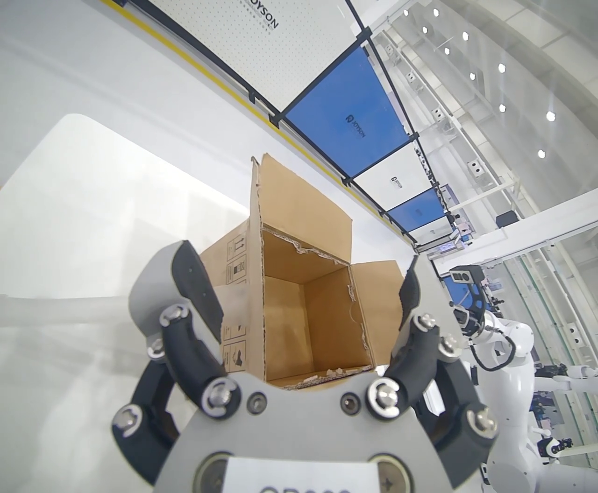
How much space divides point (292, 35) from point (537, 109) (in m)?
5.53

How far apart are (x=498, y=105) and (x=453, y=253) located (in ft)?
11.93

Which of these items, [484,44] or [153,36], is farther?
[484,44]

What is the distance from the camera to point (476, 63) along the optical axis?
4.83m

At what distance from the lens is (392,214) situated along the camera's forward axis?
3974 millimetres

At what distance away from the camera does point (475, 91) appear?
199.34 inches

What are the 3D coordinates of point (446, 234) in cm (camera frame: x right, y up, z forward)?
(301.3, 25.7, 463.6)

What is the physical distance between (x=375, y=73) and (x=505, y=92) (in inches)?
194.37

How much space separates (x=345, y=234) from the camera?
0.55 meters

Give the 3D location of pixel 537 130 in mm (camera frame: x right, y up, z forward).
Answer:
(4900, 2439, 4231)

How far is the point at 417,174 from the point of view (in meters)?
3.18

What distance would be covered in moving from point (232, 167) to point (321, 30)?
135.2 cm

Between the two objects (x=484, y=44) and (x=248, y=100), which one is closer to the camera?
(x=248, y=100)

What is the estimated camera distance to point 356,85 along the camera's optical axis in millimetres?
2129

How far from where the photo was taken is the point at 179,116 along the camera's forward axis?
1448 mm

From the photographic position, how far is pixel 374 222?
3551 mm

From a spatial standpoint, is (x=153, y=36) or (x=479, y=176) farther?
(x=479, y=176)

